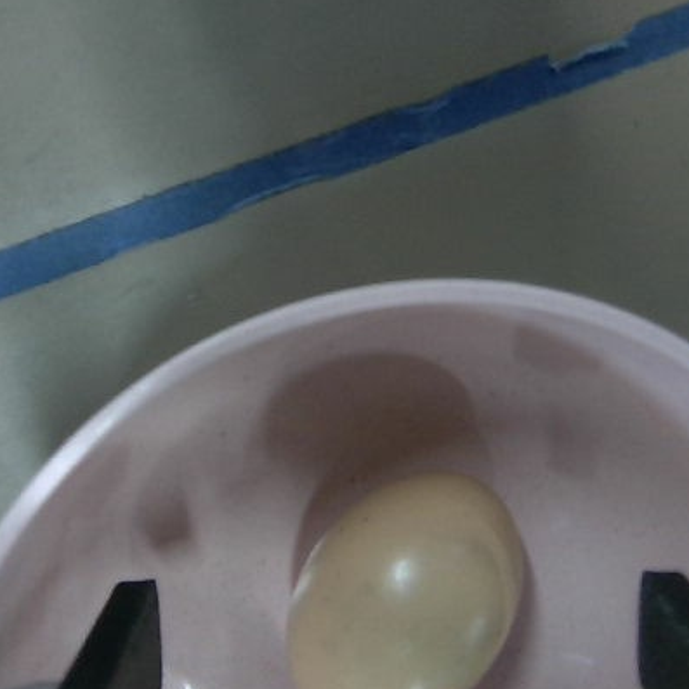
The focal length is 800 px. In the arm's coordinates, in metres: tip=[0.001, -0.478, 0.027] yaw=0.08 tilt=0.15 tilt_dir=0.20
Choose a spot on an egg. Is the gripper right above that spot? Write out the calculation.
Egg: pixel (405, 599)
Going straight down, the gripper lands at: (393, 600)
Offset right in the image ≈ 0.002 m
Offset up in the image ≈ 0.001 m
Image right, in the arm's axes = (cos(yaw), sin(yaw)) = (cos(0.08), sin(0.08)) = (0.997, 0.080)
Image up, in the arm's axes = (-sin(yaw), cos(yaw)) = (-0.080, 0.997)
Move = offset right × image right + offset up × image up = 0.002 × (0.997, 0.080) + 0.001 × (-0.080, 0.997) = (0.002, 0.001) m
Goal = tip + move = (0.001, -0.478) + (0.002, 0.001) = (0.003, -0.477) m
Length of the move = √(0.002² + 0.001²) = 0.002 m
Lined up (within 0.02 m)? 0.002 < 0.02, so yes
